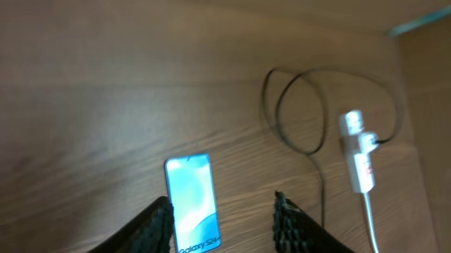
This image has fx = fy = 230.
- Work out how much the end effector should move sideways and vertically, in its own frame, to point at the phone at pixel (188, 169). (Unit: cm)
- Move the gripper 6.1 centimeters left and 15.4 centimeters down.
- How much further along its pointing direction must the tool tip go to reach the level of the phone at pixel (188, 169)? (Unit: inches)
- Roughly 9.2 inches.
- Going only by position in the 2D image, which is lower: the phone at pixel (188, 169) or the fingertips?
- The fingertips are lower in the 2D image.
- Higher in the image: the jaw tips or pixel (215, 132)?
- In the image, pixel (215, 132) appears higher than the jaw tips.
